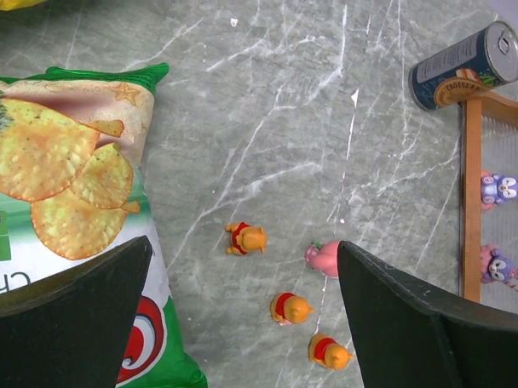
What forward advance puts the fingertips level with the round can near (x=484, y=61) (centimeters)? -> Approx. 29.4 centimeters.
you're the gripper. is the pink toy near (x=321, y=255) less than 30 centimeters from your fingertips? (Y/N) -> Y
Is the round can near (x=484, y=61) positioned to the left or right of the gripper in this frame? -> That's right.
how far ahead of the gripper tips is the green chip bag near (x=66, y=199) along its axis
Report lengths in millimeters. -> Approximately 49 millimeters.
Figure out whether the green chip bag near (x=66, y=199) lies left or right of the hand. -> Easy: left.
